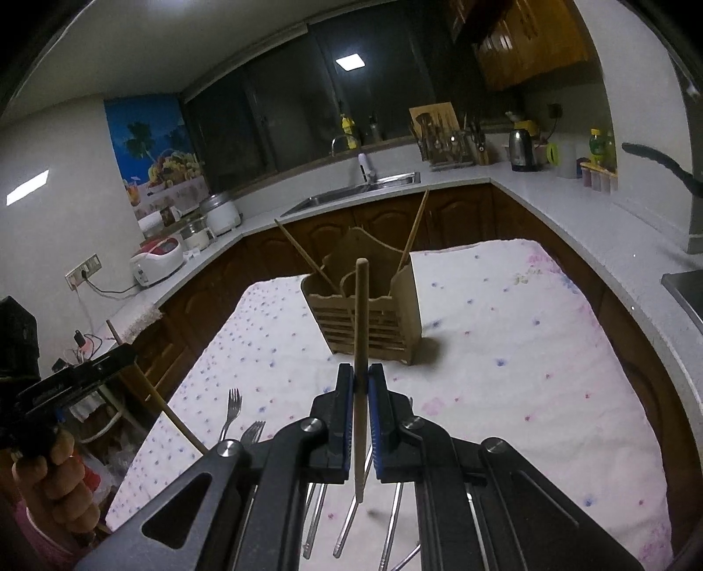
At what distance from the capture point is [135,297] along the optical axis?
1.148 m

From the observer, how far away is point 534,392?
0.268 meters

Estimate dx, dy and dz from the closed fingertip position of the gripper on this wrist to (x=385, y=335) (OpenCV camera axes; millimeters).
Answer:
(38, 11, 242)

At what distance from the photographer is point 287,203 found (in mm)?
1943

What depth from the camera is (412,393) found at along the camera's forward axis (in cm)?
33.6

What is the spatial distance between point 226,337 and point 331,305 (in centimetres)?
36.0

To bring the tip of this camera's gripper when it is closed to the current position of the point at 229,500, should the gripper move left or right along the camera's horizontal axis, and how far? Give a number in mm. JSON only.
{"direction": "left", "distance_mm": 32}

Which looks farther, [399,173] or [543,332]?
[399,173]

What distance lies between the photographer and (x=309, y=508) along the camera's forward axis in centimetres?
23.2

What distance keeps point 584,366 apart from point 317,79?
2229 mm

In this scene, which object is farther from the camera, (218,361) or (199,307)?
(199,307)

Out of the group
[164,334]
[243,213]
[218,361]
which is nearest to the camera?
[218,361]

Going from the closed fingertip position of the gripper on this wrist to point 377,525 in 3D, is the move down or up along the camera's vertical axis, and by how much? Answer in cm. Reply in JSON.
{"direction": "down", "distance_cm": 18.9}

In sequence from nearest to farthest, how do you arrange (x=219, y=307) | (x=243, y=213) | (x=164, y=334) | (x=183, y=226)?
(x=164, y=334) → (x=219, y=307) → (x=183, y=226) → (x=243, y=213)

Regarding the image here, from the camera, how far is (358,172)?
1723mm

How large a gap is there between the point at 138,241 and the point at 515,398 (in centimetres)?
195.9

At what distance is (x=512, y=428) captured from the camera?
24.3 cm

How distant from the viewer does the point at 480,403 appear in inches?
11.37

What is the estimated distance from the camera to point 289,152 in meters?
1.867

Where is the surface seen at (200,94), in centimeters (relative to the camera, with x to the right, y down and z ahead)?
(-142.3, -188.1, 160.0)

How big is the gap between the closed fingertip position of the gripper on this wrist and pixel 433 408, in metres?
0.223

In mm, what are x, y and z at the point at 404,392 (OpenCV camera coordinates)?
(63, 122, 341)

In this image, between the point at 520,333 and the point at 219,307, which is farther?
the point at 219,307

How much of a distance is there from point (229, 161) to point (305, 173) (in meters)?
0.824

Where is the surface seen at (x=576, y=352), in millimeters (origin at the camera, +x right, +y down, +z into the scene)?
(308, 72, 282)

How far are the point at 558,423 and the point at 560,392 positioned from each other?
4.5 centimetres

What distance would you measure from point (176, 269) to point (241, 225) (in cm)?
70.4
